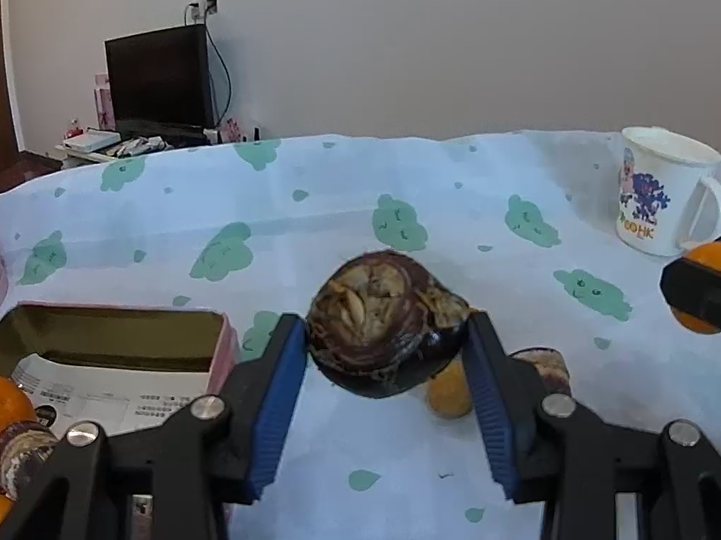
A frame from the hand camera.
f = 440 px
If a robot asked for the rightmost of the small orange fruit at column 717, row 255 and the chestnut at column 382, row 322 picked the small orange fruit at column 717, row 255, did it make a mistake?
no
A gripper sweeps horizontally across the image from the right edge to the left edge. Which does it pass first, the small orange fruit at column 717, row 255 or the chestnut at column 382, row 322?
the small orange fruit
